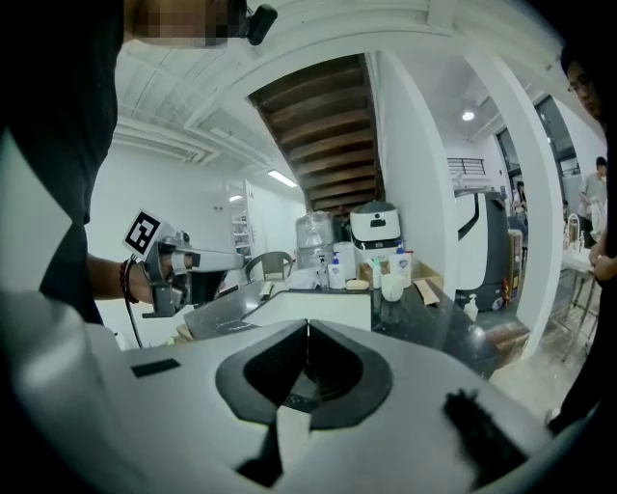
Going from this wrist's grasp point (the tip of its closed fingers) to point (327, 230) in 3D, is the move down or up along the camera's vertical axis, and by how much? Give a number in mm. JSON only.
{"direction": "up", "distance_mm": 252}

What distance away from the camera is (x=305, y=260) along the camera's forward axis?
1853 mm

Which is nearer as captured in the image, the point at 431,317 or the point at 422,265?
the point at 431,317

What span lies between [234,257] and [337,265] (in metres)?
0.500

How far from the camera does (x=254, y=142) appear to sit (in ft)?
6.760

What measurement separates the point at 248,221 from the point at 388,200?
95.89 inches

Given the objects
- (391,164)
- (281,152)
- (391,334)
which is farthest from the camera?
(281,152)

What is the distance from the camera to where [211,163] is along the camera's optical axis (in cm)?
204.5

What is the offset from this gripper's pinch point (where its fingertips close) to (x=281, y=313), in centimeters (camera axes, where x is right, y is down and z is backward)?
(-10.2, 19.7, -40.5)

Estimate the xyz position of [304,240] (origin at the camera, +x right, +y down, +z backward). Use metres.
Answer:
(-0.074, -0.071, -1.807)

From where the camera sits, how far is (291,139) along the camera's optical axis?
163.0 cm

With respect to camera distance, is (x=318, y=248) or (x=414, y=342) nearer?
(x=414, y=342)

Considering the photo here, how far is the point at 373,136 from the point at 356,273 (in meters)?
1.695

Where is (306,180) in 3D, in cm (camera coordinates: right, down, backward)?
(-6.8, -110.0, -231.9)

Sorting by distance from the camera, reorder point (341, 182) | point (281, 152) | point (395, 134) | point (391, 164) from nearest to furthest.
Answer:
point (395, 134), point (391, 164), point (281, 152), point (341, 182)

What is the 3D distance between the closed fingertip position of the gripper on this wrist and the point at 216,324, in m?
0.505

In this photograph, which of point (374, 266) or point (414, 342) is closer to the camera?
point (414, 342)

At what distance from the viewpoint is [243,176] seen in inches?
109.22

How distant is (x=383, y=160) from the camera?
202.0cm

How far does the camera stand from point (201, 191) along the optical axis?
191.9 centimetres

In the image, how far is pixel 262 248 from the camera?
124.14 inches

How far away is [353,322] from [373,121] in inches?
80.13

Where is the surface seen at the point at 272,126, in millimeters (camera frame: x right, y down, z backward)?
(-472, -1495, -1489)

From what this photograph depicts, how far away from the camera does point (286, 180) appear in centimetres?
333.4

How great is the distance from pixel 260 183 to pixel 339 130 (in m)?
2.289

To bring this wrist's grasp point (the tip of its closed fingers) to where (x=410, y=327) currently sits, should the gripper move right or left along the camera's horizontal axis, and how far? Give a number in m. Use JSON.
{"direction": "right", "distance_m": 0.266}

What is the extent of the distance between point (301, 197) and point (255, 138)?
2427 mm
